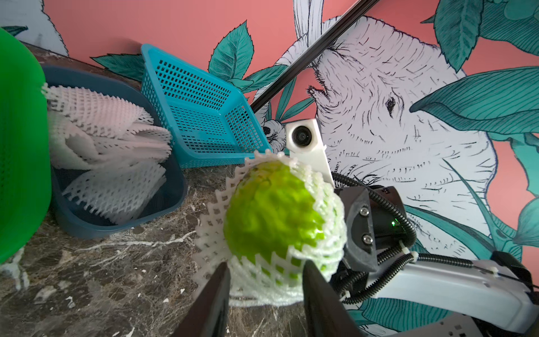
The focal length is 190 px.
Q1. Estimate the gripper-frame move that brings the fingertips to the marble. Use cm. Answer in JSON. Use signs: + is right and down and forward.
A1. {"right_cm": -20.1, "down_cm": 16.4, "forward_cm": 9.5}

